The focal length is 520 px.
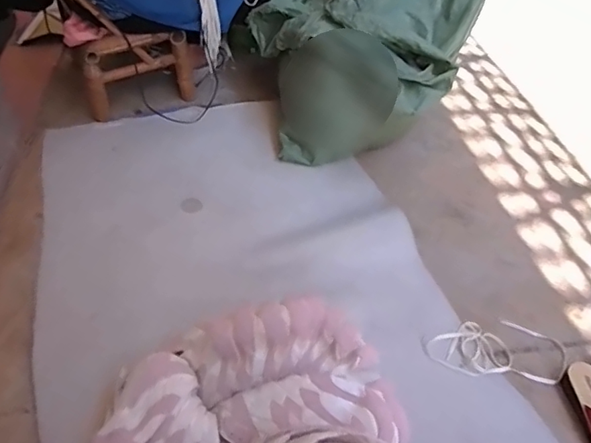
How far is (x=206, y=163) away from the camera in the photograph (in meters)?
1.300

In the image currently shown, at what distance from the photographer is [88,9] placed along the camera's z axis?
1.202 metres

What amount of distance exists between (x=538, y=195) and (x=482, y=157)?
0.168 m

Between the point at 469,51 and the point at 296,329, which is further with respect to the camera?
the point at 469,51

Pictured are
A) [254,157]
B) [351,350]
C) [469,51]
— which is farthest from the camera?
[469,51]

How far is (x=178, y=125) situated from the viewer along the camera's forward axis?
1401 mm

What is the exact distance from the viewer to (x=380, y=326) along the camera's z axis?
1.090 m

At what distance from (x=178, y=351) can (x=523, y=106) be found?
1.350 metres

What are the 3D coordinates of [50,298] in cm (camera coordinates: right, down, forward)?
(-47.3, 14.4, 101.2)

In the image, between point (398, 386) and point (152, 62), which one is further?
point (152, 62)

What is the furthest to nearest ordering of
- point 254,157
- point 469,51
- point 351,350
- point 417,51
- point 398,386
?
1. point 469,51
2. point 254,157
3. point 417,51
4. point 398,386
5. point 351,350

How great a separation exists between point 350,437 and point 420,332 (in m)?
0.411

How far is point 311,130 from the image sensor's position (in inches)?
52.09

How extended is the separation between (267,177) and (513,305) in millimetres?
615

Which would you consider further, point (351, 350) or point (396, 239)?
point (396, 239)

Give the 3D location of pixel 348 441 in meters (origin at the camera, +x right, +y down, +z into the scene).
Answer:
(0.065, 0.274, 0.705)

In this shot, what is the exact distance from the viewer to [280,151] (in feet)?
4.452

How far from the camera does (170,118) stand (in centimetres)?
142.6

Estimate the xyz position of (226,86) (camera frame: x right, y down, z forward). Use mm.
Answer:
(-212, -418, 1563)

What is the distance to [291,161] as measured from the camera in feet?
4.416

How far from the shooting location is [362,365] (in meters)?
0.884

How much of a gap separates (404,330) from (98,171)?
808mm

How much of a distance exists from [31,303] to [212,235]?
38.1 cm
